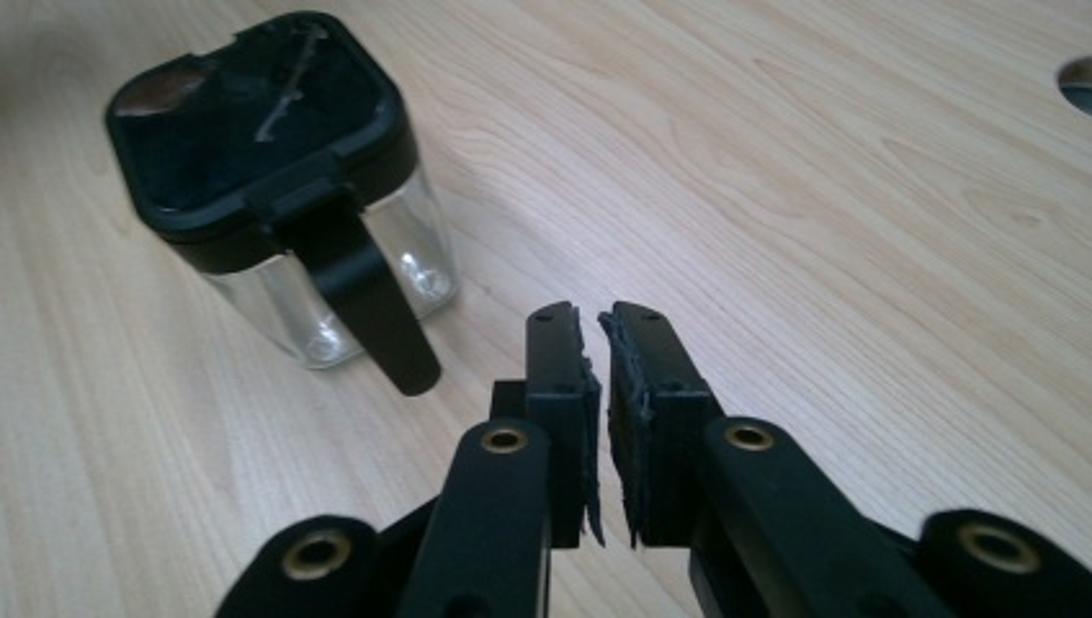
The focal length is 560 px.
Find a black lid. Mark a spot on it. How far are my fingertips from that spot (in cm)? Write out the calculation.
Where the fingertips would meet: at (589, 341), depth: about 11.2 cm
Black lid: at (251, 122), depth: about 14.7 cm
Forward = object depth - fingertip depth = 14.7 - 11.2 = 3.5 cm
Right of the fingertips: about -8.7 cm
Down from the fingertips: about -5.6 cm
Distance = sqrt(forward^2 + right^2 + down^2) = sqrt(3.5^2 + (-8.7)^2 + (-5.6)^2) = 10.9 cm
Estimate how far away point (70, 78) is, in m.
0.318
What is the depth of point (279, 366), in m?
0.212
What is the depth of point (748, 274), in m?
0.218
